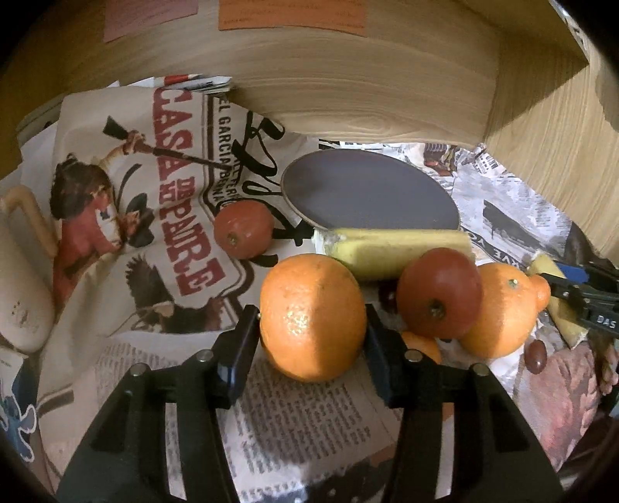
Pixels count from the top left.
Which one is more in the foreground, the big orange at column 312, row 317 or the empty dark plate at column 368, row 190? The big orange is closer.
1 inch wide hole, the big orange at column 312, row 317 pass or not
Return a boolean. false
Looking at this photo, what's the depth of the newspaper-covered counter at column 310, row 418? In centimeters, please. I'd say 9.7 centimeters.
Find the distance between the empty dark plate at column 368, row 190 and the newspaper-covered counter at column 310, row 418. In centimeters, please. It comes to 23.2 centimeters.
